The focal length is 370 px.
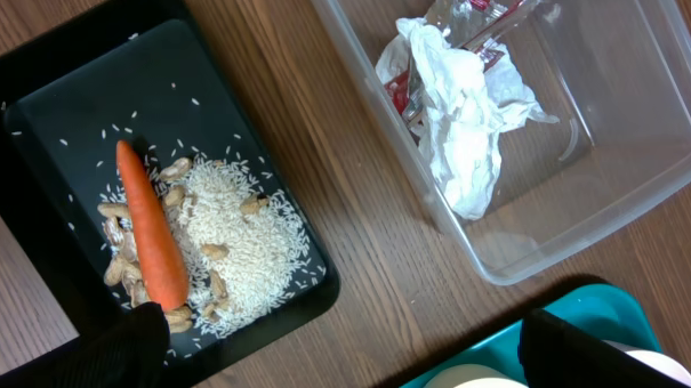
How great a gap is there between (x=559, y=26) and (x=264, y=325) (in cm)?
34.9

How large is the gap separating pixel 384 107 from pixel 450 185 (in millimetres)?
96

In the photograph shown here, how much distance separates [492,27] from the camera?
28.8cm

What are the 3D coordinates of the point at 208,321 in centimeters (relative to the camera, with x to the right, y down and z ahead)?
(-11.4, 10.6, 30.7)

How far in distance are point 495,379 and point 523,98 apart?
224 millimetres

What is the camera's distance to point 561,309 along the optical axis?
33.1 cm

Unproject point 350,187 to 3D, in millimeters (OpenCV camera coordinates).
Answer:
(4, -5, 314)

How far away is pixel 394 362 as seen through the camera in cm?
32.8

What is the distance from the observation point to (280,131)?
1.003 feet

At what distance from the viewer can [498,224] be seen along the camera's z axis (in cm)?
32.6

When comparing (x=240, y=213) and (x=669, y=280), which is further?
(x=669, y=280)

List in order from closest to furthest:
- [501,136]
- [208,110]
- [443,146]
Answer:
1. [443,146]
2. [208,110]
3. [501,136]

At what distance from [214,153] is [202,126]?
0.02 metres

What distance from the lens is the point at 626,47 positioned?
0.835ft

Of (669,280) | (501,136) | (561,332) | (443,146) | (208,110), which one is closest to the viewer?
(561,332)

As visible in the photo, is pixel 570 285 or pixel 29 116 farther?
pixel 570 285

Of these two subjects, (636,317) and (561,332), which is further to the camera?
(636,317)

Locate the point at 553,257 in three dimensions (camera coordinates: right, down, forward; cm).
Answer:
(12.8, 3.9, 22.8)

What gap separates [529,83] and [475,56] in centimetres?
11.1

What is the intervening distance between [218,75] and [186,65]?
0.093 feet

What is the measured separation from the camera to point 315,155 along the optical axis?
0.31 metres

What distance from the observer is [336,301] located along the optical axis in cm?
32.0

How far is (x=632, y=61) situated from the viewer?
0.26 meters
